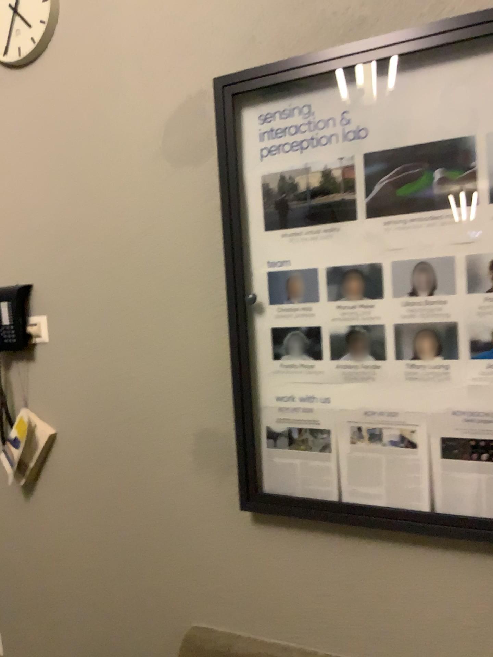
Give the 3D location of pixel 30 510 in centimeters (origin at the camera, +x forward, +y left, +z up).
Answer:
(190, 74, -65)

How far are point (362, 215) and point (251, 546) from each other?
936 mm

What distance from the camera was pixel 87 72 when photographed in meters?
1.65

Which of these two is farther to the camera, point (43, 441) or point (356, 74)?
point (43, 441)

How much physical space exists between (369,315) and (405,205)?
268 millimetres

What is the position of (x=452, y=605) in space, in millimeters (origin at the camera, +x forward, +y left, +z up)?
(1290, -484, -666)

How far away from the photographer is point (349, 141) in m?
1.31

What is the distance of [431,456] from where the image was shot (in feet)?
4.17

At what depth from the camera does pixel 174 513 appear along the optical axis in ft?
5.34

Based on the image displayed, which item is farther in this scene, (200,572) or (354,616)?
(200,572)

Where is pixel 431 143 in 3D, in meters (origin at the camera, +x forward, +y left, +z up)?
(1.23, -0.41, 0.40)

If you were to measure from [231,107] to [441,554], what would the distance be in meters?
1.22

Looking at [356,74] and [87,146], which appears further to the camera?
[87,146]

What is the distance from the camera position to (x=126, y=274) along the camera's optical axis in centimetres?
164

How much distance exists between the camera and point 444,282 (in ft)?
4.06

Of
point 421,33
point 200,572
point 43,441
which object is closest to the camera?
point 421,33

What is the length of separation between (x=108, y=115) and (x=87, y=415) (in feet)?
3.02

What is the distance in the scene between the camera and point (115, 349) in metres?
1.67

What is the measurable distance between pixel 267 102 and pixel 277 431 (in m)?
0.84

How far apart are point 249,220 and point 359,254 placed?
1.01 feet

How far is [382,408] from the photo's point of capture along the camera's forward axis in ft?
4.34

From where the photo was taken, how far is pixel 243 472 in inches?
57.2

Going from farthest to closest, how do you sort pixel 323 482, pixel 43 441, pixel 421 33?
1. pixel 43 441
2. pixel 323 482
3. pixel 421 33
